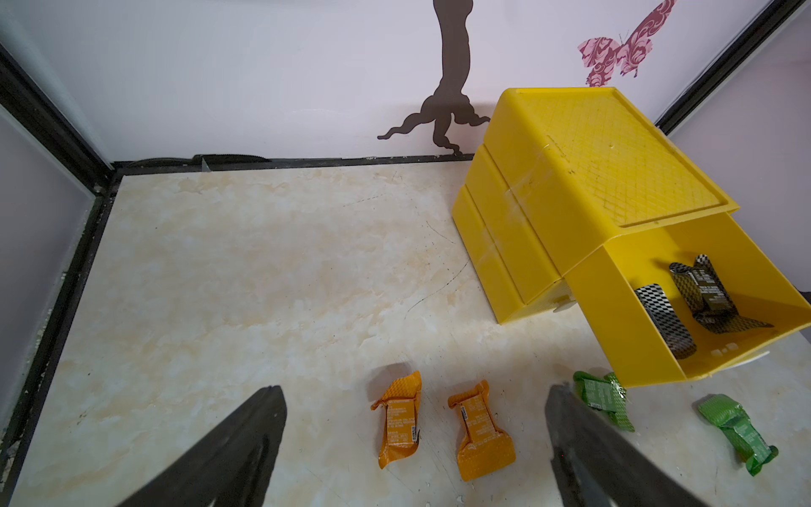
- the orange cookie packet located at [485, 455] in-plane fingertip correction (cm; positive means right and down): 8.9, 26.3
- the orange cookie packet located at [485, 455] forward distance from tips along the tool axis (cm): 12.5
